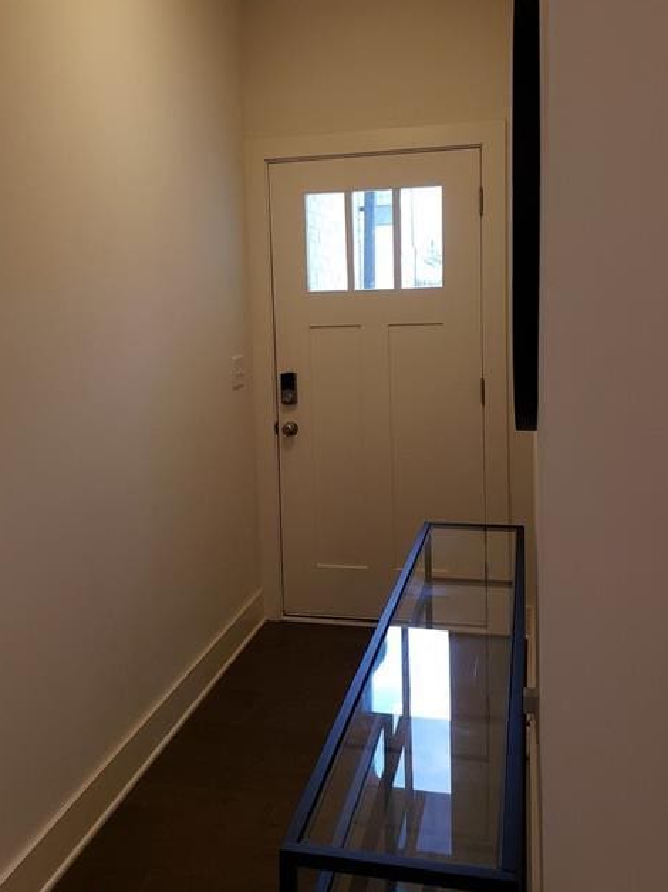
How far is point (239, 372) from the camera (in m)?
3.441
